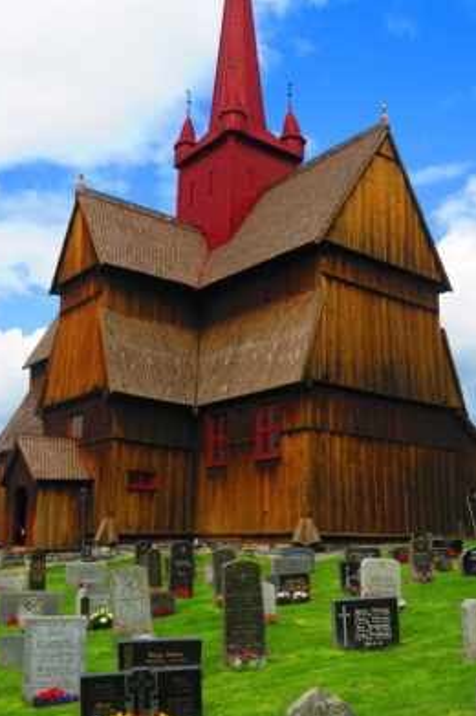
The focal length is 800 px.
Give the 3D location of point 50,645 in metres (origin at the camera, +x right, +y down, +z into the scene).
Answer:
(-2.50, 3.82, 10.59)

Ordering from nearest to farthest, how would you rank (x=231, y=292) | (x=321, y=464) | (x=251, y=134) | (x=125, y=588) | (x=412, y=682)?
(x=412, y=682), (x=125, y=588), (x=321, y=464), (x=231, y=292), (x=251, y=134)

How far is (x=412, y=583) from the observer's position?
711 inches

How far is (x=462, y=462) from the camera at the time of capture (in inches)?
1191

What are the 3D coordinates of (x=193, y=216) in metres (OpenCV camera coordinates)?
(-2.11, -6.62, 37.63)

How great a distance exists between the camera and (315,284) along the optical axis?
1068 inches

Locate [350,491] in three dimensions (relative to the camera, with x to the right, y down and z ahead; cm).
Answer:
(363, 432, 2610)

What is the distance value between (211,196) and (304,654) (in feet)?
90.6

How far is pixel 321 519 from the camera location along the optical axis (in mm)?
25092

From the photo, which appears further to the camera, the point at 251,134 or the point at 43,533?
the point at 251,134

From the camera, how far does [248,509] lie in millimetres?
27075

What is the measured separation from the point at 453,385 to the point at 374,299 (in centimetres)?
506

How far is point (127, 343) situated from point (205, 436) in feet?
14.8

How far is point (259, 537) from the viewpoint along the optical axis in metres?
26.4

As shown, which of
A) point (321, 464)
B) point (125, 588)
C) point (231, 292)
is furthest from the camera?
point (231, 292)

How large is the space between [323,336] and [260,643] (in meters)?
15.7

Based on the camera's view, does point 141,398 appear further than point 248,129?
No

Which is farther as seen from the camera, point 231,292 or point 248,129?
point 248,129

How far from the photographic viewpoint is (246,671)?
36.5 feet

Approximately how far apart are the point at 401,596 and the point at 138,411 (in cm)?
1478

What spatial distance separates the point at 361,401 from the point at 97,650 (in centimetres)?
1597

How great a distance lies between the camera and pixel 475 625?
398 inches

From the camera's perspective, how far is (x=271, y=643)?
41.7ft
